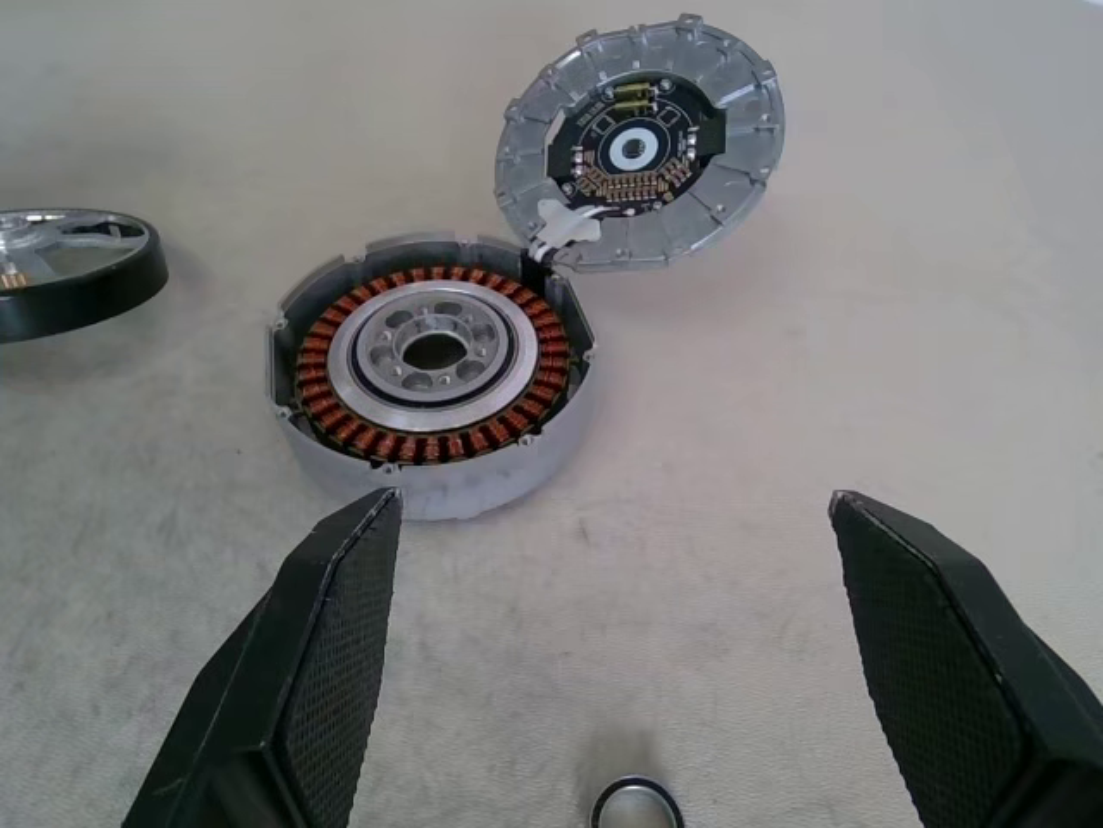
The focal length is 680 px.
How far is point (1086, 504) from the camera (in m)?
0.190
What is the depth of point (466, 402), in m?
0.178
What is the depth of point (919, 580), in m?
0.079
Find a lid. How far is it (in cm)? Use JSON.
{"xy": [641, 145], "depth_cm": 21.4}
